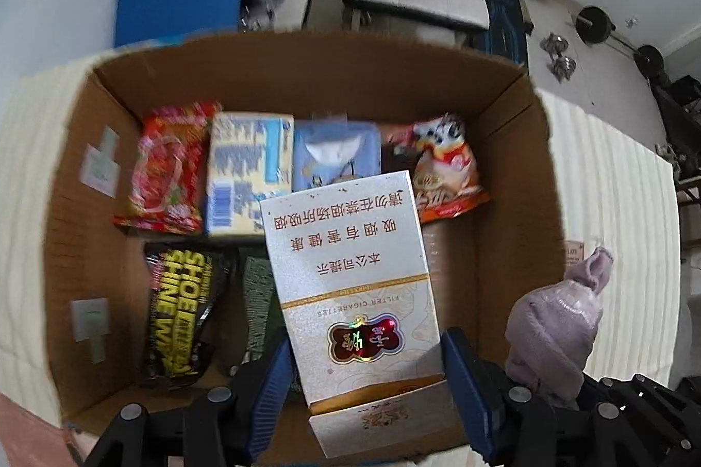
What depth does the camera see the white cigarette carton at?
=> 0.104 m.
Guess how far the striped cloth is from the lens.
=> 0.344 m.
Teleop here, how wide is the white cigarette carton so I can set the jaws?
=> 0.051 m.
